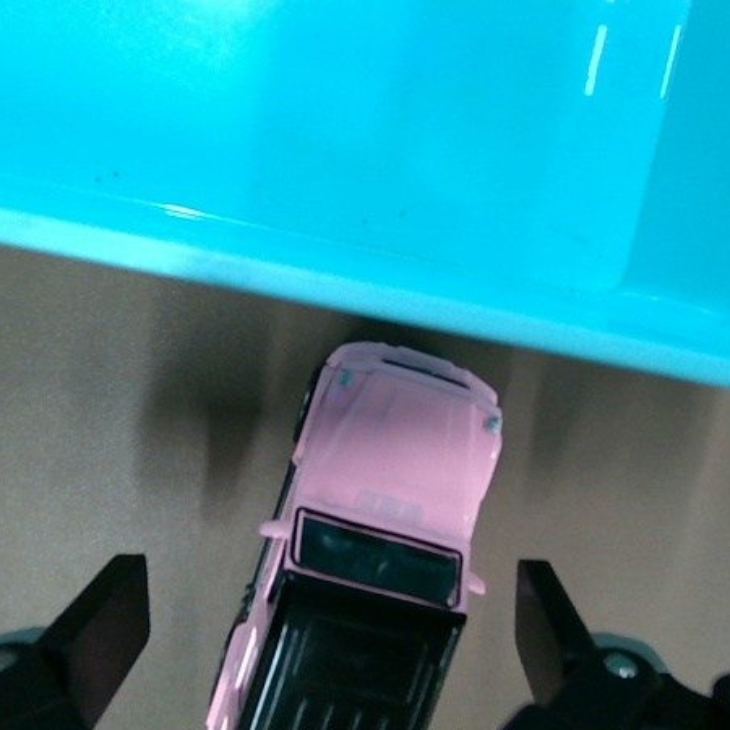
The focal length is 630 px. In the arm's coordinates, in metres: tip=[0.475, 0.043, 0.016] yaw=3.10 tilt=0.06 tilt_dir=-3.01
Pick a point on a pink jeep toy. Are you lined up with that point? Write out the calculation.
Pink jeep toy: pixel (351, 620)
Where the gripper would land: (337, 571)
Error right in the image ≈ 0.003 m
Error up in the image ≈ 0.000 m
Image right, in the arm's axes = (cos(yaw), sin(yaw)) = (cos(3.10), sin(3.10)) = (-0.999, 0.042)
Image up, in the arm's axes = (-sin(yaw), cos(yaw)) = (-0.042, -0.999)
Move = error right · image right + error up · image up = 0.003 · (-0.999, 0.042) + 0.000 · (-0.042, -0.999) = (-0.003, 0.000) m
New position = tip + move = (0.475, 0.043) + (-0.003, 0.000) = (0.472, 0.043) m
Length of the move = √((-0.003)² + 0.000²) = 0.003 m
Lined up (within 0.02 m)? 0.003 < 0.02, so yes
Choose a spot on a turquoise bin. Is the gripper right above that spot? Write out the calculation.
Turquoise bin: pixel (618, 158)
Where the gripper would land: (337, 571)
Error right in the image ≈ 0.083 m
Error up in the image ≈ 0.111 m
Image right, in the arm's axes = (cos(yaw), sin(yaw)) = (cos(3.10), sin(3.10)) = (-0.999, 0.042)
Image up, in the arm's axes = (-sin(yaw), cos(yaw)) = (-0.042, -0.999)
Move = error right · image right + error up · image up = 0.083 · (-0.999, 0.042) + 0.111 · (-0.042, -0.999) = (-0.088, -0.107) m
New position = tip + move = (0.475, 0.043) + (-0.088, -0.107) = (0.387, -0.064) m
Length of the move = √((-0.088)² + (-0.107)²) = 0.139 m
Lined up (within 0.02 m)? 0.139 ≥ 0.02, so no
